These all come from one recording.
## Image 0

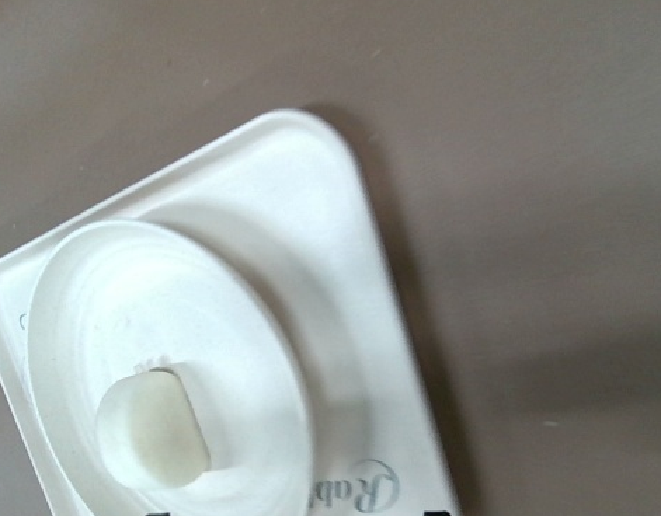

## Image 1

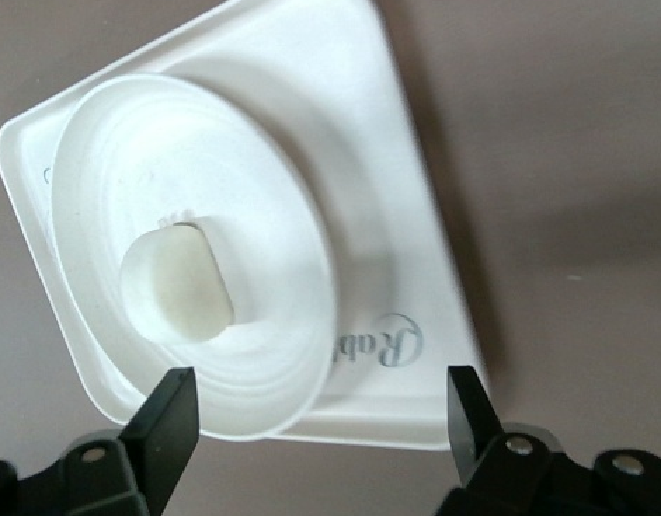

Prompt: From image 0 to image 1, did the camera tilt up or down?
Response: Down

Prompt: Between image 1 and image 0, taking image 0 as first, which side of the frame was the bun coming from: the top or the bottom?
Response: The bottom

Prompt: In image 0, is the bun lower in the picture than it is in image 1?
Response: Yes

